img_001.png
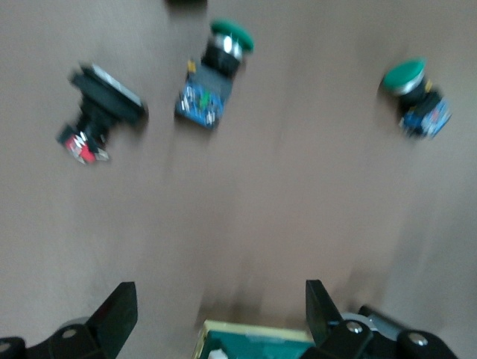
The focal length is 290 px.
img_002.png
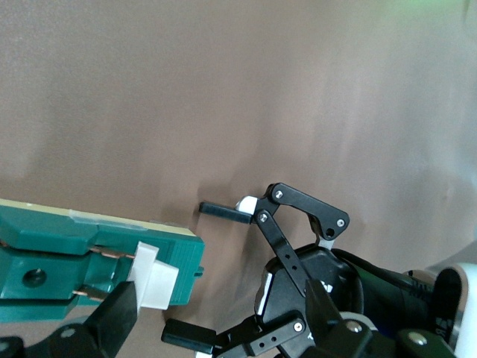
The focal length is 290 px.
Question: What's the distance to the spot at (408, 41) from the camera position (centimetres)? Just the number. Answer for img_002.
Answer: 33.0

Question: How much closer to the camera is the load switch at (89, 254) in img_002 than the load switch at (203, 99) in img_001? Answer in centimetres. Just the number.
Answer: 7.3

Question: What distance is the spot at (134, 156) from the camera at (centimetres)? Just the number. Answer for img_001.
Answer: 23.3

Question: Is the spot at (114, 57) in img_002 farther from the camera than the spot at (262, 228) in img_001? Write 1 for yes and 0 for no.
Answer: 0

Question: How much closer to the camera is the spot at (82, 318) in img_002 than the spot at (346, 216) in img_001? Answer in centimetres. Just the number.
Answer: 13.4

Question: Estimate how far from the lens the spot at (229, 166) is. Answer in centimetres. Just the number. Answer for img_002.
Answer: 22.4

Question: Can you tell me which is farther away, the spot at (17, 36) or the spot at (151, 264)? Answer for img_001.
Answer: spot at (151, 264)

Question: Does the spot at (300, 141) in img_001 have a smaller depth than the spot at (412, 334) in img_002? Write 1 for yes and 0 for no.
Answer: 0

